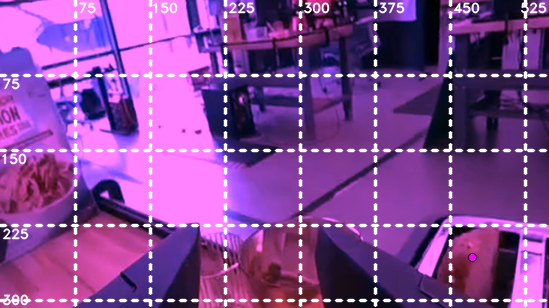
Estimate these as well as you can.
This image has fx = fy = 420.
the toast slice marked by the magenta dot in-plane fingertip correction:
10 cm right; 4 cm down.
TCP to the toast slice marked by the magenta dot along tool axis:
7 cm.
